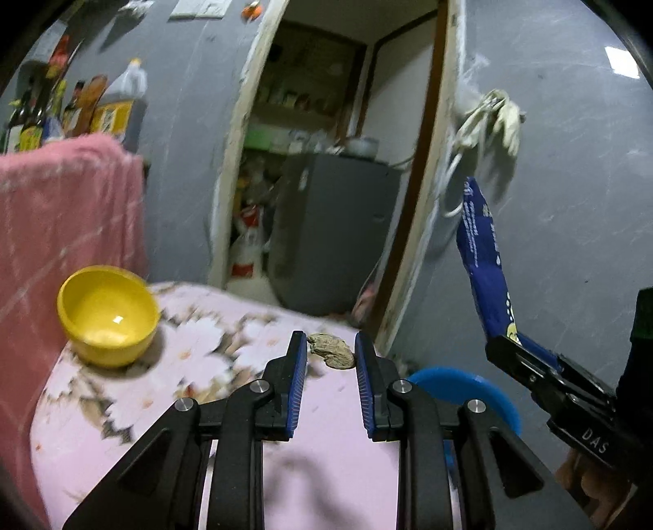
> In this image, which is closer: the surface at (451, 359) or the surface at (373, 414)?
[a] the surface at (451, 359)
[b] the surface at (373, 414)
[b]
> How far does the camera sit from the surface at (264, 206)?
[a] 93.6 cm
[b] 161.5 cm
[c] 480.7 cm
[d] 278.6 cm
[b]
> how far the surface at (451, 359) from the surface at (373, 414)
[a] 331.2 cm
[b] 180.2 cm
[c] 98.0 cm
[c]
